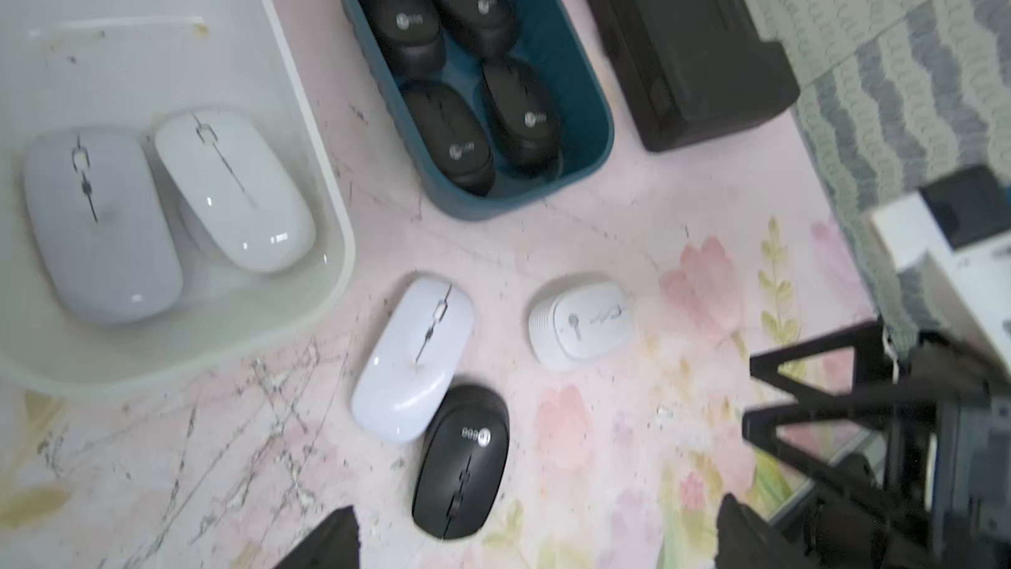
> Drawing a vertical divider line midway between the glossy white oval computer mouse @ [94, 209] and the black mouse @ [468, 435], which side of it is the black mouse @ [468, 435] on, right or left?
Right.
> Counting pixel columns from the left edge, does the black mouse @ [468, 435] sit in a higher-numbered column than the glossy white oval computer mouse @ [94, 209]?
Yes.
